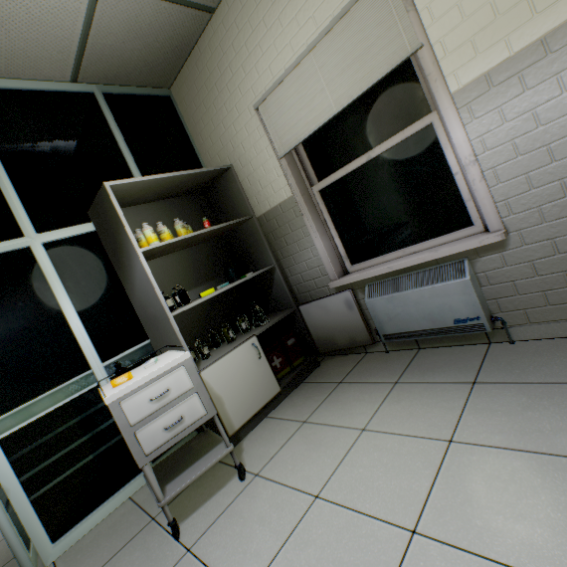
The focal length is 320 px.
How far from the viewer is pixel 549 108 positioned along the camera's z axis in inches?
66.0

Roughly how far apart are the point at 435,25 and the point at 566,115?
33.9 inches

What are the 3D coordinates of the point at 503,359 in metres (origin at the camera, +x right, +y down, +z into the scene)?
(1.36, 0.47, 2.03)

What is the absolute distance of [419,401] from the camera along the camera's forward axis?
1.99 metres

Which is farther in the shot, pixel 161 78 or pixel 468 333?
pixel 161 78

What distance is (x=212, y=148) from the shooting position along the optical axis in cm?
333

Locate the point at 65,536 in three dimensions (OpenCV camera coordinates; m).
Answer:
(-1.43, 1.65, 2.05)

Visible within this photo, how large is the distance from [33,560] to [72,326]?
4.78ft

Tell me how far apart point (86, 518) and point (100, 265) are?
5.95ft

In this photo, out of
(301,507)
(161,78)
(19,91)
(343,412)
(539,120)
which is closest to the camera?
(301,507)

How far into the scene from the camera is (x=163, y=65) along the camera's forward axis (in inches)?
118

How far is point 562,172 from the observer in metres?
1.74

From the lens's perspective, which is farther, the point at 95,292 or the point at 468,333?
the point at 95,292

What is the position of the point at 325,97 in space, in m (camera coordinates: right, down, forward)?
(0.30, -1.36, 2.32)

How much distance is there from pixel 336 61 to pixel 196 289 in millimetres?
2163

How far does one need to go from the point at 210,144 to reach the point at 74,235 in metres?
1.65

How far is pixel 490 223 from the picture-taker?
2.00m

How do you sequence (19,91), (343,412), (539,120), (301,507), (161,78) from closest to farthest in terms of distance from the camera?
(301,507), (539,120), (343,412), (19,91), (161,78)

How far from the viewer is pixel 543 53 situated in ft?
5.30

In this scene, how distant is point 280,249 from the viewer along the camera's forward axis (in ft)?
10.6

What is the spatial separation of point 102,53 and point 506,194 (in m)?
3.20

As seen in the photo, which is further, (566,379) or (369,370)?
(369,370)

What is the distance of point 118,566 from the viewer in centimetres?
171
